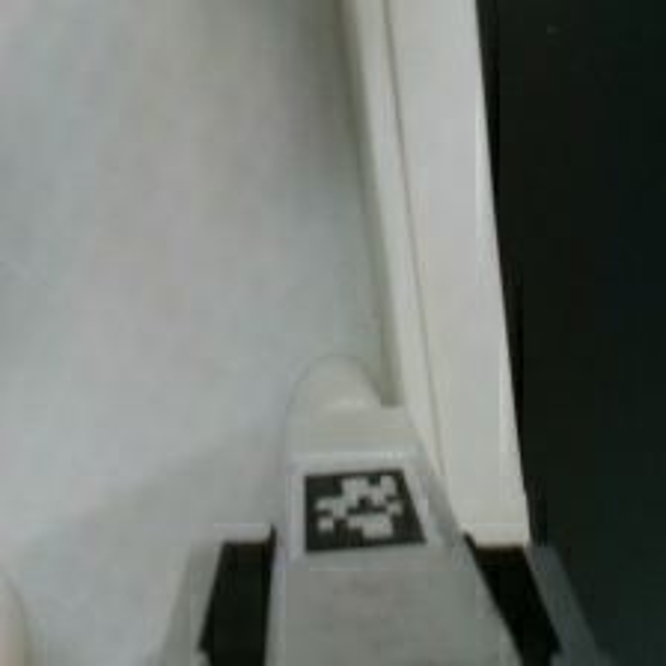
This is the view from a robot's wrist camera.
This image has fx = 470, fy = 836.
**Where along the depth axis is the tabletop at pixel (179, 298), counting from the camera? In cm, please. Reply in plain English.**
13.7 centimetres.

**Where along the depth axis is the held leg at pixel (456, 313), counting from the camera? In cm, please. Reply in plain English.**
12.0 centimetres.

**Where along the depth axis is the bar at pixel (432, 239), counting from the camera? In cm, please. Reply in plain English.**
11.8 centimetres.

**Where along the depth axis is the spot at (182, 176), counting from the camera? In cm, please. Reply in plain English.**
13.4 centimetres.

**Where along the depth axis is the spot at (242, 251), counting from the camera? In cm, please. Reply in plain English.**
13.8 centimetres.

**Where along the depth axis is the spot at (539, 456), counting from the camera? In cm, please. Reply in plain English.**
15.9 centimetres.

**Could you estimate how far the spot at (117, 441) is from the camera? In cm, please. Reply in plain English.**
Approximately 14.0 centimetres.

